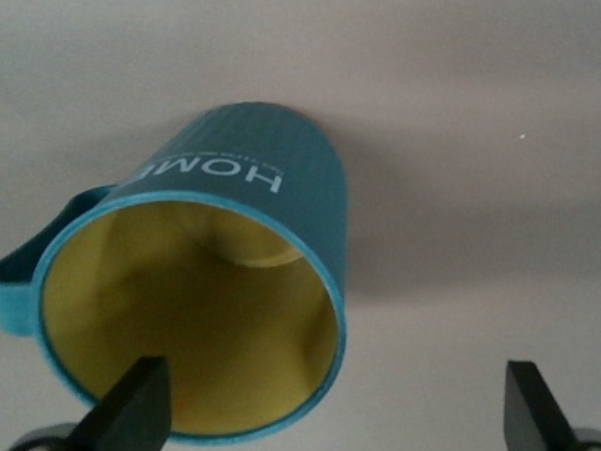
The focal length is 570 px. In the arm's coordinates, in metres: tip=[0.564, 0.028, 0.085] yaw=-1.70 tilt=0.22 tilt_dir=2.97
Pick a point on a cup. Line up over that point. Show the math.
Cup: pixel (204, 262)
Where the gripper would land: (342, 372)
Error right in the image: about -0.065 m
Error up in the image: about -0.012 m, after correcting for the viewing angle (in raw pixels, the point is above the landing spot)
Image right, in the arm's axes = (cos(yaw), sin(yaw)) = (cos(-1.70), sin(-1.70)) = (-0.129, -0.992)
Image up, in the arm's axes = (-sin(yaw), cos(yaw)) = (0.992, -0.129)
Move = error right * image right + error up * image up = -0.065 * (-0.129, -0.992) + (-0.012) * (0.992, -0.129) = (-0.004, 0.066) m
Target = tip + move = (0.564, 0.028) + (-0.004, 0.066) = (0.560, 0.094) m
Distance to move = sqrt((-0.004)^2 + 0.066^2) = 0.066 m
Lined up already (within 0.02 m)? 0.066 >= 0.02, so no
